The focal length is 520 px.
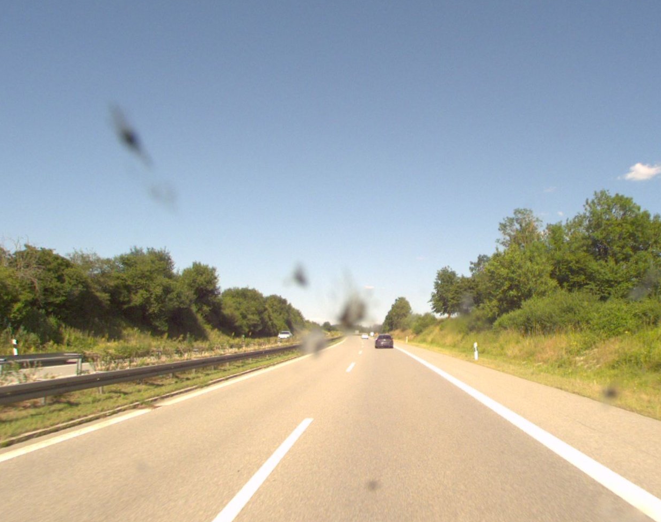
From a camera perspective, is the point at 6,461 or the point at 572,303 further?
the point at 572,303

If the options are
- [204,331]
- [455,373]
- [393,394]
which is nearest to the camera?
[393,394]

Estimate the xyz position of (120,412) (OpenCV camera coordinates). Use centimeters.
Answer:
(-424, 309, 1079)

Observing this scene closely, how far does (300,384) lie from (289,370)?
5.77 meters

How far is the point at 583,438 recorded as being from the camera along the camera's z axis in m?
6.63

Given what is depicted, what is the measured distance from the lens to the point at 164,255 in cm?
6330

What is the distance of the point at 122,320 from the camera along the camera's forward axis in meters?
53.1

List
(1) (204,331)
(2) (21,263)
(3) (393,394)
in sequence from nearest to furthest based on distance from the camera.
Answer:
(3) (393,394), (2) (21,263), (1) (204,331)

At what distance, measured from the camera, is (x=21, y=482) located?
554 cm

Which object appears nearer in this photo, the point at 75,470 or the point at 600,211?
the point at 75,470

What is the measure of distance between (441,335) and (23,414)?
6367 cm

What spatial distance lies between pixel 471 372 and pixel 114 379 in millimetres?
12046

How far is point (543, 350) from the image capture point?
2708 centimetres

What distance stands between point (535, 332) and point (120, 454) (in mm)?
31788

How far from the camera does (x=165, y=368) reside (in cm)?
1473

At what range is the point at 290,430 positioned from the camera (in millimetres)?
7935

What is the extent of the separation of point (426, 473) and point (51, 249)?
4468 centimetres

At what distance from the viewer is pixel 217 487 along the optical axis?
16.5 feet

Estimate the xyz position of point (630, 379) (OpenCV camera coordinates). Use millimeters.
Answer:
(10053, 3849, 16185)

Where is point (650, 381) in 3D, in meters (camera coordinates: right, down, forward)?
(9.89, 3.63, 14.84)

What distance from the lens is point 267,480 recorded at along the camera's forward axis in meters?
5.37

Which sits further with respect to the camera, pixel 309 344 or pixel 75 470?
pixel 309 344

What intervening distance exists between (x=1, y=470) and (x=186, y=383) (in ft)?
29.3
